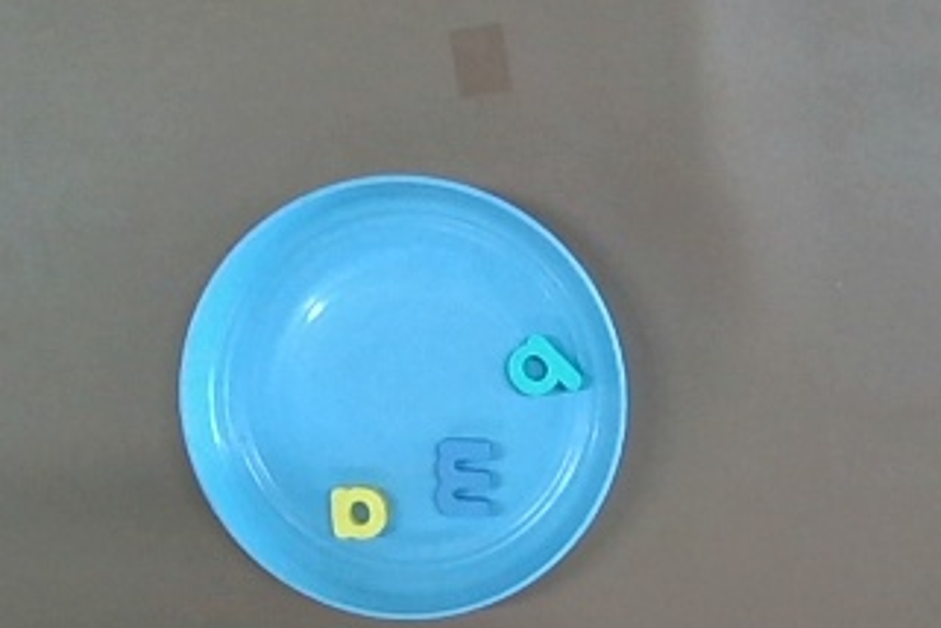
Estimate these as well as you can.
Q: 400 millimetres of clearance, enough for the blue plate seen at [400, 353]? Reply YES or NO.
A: YES.
